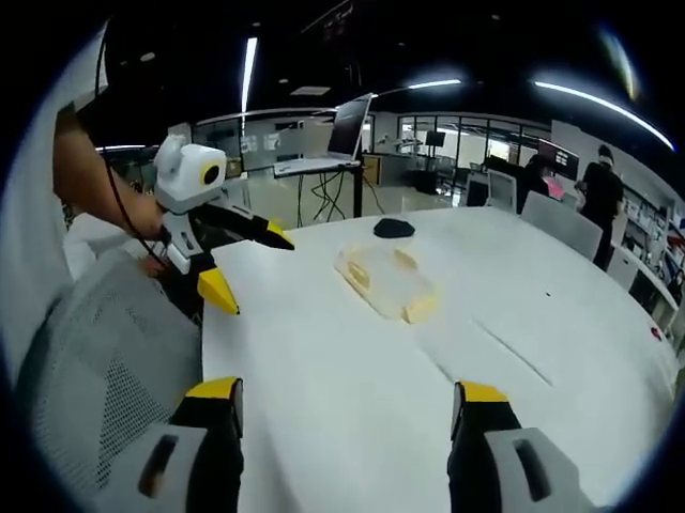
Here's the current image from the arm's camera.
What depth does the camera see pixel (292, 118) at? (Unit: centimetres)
432.3
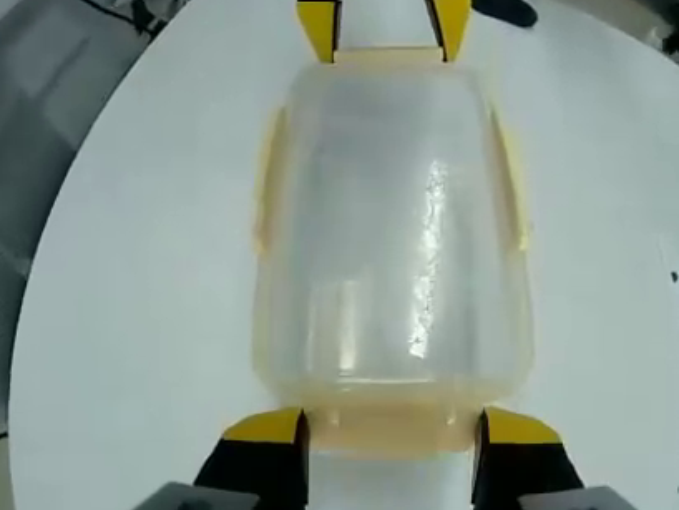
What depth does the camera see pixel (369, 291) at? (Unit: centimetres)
18.2
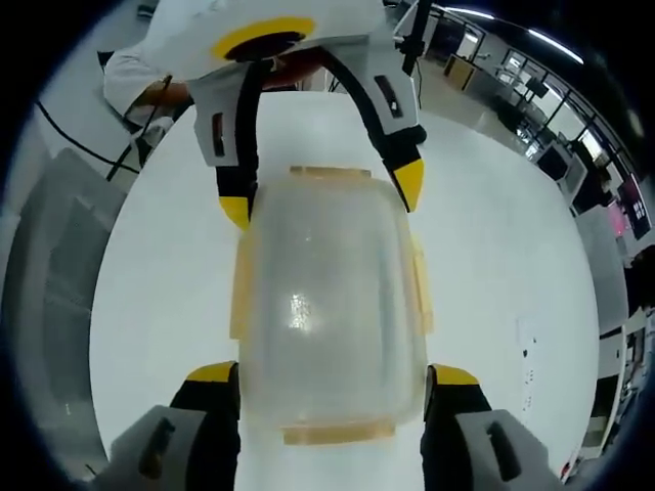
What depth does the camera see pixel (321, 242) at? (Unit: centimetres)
17.7
